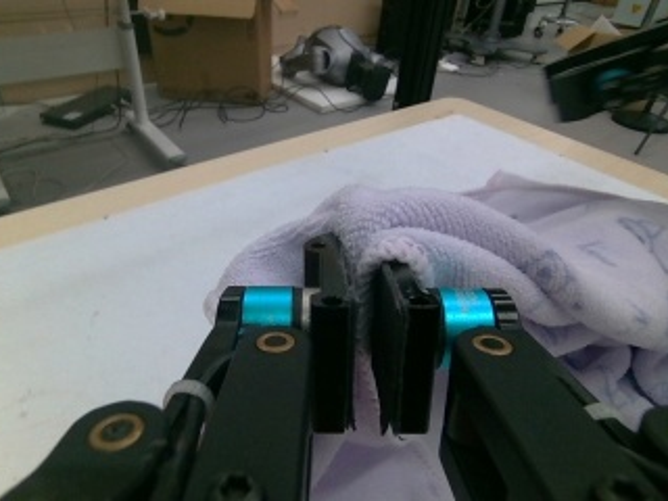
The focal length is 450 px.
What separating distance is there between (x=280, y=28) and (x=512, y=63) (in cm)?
165.5

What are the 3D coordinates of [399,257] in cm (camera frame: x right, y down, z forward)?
(1.3, 0.1, 9.1)

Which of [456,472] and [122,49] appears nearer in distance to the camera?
[456,472]

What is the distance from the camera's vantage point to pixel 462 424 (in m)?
0.073

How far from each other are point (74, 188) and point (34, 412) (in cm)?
156.1

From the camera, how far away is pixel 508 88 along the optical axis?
107.67 inches

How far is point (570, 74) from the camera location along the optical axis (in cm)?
22.8

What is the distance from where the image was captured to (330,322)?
7.7 cm

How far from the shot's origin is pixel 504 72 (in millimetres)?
3021

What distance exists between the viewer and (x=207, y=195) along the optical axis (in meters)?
0.346

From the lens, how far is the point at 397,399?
0.082 m

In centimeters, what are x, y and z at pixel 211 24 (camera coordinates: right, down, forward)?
(-54.2, -100.2, 197.0)

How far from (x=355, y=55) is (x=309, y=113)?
0.414 m

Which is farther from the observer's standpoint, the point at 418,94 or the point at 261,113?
the point at 261,113

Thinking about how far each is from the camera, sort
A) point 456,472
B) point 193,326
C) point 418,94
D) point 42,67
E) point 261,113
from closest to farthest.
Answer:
1. point 456,472
2. point 193,326
3. point 418,94
4. point 42,67
5. point 261,113

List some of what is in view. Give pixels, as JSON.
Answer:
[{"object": "towel", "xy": [514, 241]}]

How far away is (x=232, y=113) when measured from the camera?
6.921ft

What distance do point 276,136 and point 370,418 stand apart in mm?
1933
